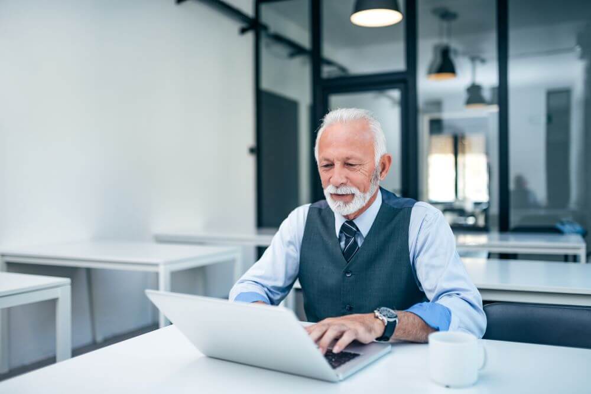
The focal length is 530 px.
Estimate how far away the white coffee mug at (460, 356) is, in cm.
92.4
